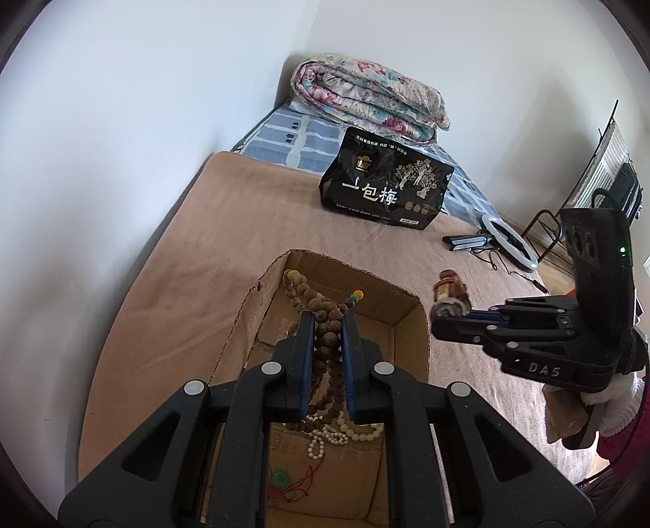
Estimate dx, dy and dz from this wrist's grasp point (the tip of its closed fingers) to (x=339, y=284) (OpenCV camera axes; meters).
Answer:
(0.015, -0.003, 0.151)

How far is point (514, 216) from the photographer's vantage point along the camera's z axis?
1816 mm

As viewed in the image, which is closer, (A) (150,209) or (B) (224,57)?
(A) (150,209)

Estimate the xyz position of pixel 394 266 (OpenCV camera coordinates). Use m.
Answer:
(0.110, 0.015, 0.394)

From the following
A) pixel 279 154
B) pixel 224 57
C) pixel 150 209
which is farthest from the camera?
pixel 279 154

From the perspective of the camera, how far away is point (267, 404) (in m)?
0.062

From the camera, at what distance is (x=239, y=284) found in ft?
0.925

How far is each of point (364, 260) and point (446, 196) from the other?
0.549 m

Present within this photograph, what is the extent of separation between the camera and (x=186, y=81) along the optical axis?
0.791ft

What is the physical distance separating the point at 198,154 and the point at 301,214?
22.2cm

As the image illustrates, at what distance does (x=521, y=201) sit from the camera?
5.591ft

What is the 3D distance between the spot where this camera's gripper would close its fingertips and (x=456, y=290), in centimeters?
11.9

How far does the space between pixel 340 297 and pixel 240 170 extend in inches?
12.47

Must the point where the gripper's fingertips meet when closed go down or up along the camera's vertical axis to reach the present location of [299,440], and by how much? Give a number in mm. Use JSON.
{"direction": "down", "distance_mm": 129}

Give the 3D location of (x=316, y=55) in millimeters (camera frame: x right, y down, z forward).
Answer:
(-39, -814, 774)

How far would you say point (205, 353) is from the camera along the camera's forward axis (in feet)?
0.698

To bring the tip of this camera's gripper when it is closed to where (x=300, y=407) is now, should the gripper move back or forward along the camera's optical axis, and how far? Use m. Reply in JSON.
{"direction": "back", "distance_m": 0.069}

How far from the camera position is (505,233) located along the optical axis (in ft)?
2.377

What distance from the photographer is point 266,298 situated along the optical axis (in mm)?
255

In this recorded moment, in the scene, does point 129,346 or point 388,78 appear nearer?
point 129,346

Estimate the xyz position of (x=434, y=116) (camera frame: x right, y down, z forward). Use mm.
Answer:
(480, -619, 911)

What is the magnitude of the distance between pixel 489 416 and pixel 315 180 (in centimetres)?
49.3

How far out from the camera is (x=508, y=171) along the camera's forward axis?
1535 millimetres

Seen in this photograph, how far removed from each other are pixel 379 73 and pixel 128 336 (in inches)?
44.38

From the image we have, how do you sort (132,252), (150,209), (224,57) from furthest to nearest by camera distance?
(224,57)
(150,209)
(132,252)

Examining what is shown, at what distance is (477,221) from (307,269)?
2.209 ft

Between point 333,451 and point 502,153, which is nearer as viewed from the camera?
point 333,451
